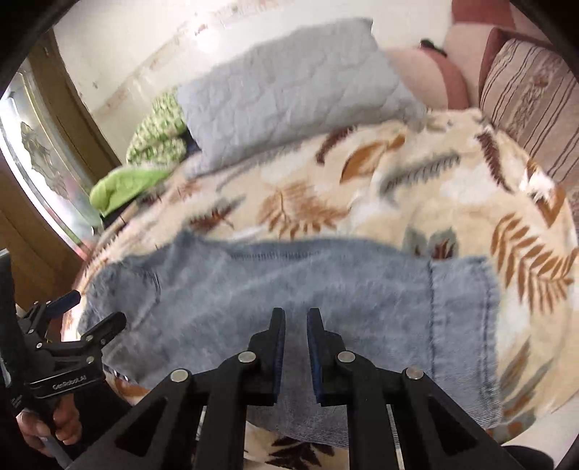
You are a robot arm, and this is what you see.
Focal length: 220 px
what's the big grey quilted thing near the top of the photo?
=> it looks like a grey quilted pillow.
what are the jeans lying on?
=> they're lying on a cream bedspread with a leaf print.
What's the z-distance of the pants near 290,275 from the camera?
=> around 22.1 centimetres
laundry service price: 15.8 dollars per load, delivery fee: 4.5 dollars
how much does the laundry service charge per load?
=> it charges 15.8 dollars per load.
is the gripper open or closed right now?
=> open
